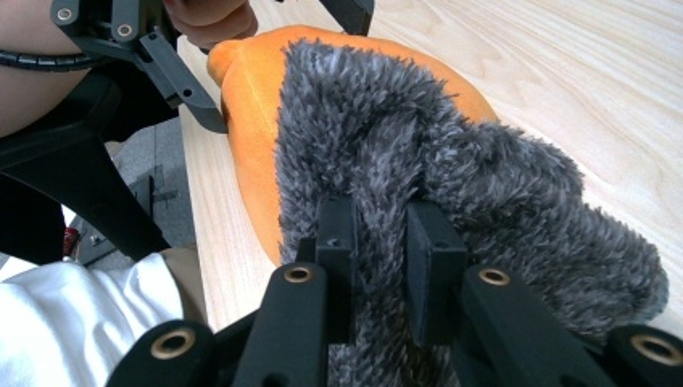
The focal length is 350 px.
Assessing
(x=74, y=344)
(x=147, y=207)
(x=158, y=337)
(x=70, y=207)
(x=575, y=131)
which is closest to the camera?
(x=158, y=337)

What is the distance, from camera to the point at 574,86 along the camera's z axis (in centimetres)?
22.4

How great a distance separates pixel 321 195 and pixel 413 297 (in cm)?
3.3

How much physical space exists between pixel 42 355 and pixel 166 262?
0.386 feet

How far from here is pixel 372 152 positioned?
84 mm

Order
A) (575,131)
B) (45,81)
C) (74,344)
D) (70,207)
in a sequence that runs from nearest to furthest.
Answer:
(575,131), (74,344), (45,81), (70,207)

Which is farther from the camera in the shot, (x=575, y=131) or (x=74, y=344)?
(x=74, y=344)

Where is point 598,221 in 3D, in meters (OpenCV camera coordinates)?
(0.071, 0.008, 0.096)

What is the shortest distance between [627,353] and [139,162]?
1773 mm

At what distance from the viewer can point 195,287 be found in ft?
1.074

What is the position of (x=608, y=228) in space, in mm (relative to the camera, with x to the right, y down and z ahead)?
(74, 10, 96)

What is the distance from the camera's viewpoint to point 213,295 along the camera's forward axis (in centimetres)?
21.3

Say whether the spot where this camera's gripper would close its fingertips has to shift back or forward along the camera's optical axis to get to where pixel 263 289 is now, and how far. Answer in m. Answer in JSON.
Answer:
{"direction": "forward", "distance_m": 0.093}

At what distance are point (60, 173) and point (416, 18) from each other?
0.402 m

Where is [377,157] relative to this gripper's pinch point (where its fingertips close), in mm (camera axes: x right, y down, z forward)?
(0, -15, -29)

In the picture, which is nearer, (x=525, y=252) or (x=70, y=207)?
(x=525, y=252)

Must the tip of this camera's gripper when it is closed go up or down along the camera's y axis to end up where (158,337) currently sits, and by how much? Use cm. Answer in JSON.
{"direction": "down", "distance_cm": 1.6}

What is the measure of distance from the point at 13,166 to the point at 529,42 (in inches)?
19.37

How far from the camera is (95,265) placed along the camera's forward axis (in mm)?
1238

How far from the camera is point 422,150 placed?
0.277 ft

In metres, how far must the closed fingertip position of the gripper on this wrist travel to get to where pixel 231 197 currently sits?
0.172

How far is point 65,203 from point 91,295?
6.75 inches

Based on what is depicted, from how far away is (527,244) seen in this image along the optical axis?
93 millimetres

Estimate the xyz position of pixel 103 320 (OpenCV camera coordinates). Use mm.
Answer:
(-196, 105, 286)

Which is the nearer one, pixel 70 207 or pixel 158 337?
pixel 158 337

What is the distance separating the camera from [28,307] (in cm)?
27.6

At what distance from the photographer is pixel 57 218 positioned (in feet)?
3.843
